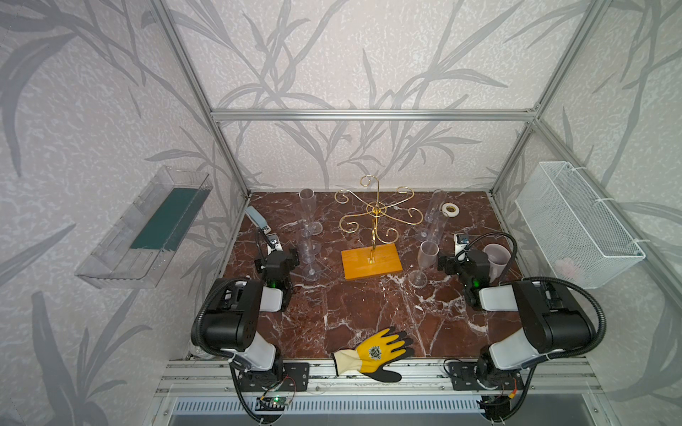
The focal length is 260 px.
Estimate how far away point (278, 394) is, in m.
0.73
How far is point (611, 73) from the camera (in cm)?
70.9
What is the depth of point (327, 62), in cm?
85.1
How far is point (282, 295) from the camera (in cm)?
70.8
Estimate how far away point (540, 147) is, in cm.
98.6
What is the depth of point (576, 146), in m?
0.82
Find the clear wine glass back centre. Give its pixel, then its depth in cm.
(308, 247), 84.0 cm
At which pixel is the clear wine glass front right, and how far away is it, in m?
(436, 220), 0.976 m
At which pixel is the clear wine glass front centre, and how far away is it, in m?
(436, 215), 1.022 m
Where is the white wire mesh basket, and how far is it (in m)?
(583, 242), 0.643 m
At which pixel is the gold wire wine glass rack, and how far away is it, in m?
(347, 225), 1.108 m
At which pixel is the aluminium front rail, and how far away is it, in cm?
(326, 377), 76.6 cm
